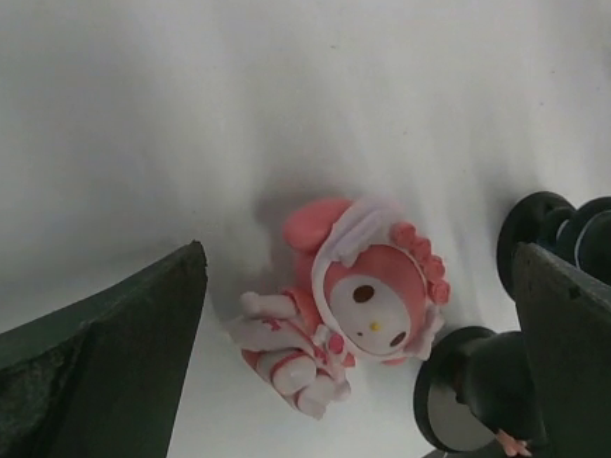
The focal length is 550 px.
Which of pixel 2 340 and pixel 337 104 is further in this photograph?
pixel 337 104

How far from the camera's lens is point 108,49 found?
5.84 inches

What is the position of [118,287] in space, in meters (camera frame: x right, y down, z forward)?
(-0.037, 0.012, 0.116)

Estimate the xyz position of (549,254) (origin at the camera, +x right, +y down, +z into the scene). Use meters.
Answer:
(0.058, 0.006, 0.126)

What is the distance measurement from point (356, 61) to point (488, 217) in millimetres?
77

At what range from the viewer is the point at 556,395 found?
11.2 centimetres

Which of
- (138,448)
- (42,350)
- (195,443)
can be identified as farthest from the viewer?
(195,443)

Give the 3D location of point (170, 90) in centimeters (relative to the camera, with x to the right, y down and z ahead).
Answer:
(-3.7, -3.9, 15.5)

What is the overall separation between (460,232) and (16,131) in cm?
14.1

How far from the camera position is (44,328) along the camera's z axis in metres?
0.096

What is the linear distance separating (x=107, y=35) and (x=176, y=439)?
0.114m

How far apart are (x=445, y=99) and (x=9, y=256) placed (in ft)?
0.462

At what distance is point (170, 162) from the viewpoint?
0.157 metres

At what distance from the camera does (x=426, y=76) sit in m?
0.184

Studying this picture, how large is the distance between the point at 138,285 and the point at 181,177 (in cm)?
5.1

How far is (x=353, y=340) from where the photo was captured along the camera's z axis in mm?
145

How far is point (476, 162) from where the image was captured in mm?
196

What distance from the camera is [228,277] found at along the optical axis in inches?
6.57

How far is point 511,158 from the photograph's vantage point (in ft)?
0.662

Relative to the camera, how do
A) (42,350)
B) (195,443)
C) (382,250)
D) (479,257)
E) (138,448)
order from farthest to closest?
(479,257) > (195,443) > (382,250) > (138,448) > (42,350)

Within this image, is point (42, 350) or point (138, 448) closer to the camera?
point (42, 350)

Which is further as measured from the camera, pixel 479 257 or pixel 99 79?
pixel 479 257

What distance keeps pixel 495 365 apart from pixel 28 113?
0.143 metres
